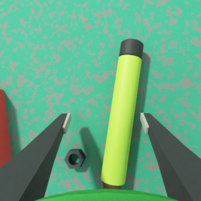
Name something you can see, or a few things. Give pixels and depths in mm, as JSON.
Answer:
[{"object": "nut", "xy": [70, 160], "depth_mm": 126}, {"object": "marker", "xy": [122, 114], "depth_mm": 110}]

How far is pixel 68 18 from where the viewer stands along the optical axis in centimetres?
14.4

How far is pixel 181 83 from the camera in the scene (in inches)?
4.79

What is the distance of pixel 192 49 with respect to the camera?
0.12 metres

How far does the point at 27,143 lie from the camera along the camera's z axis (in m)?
0.14

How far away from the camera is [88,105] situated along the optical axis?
132 mm

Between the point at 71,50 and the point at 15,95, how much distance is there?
6.2 centimetres

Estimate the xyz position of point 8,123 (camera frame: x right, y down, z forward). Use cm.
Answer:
(-7.7, 1.9, 14.3)

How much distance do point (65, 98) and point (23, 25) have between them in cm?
7.8

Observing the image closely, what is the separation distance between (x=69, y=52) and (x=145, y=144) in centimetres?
9.5

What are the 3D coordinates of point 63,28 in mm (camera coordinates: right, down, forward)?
(-31, -61, 143)

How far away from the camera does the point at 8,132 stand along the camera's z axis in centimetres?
14.1

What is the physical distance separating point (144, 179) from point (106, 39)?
11.0 centimetres

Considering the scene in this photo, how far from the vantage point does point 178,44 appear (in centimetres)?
12.5

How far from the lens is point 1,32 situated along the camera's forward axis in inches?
6.06
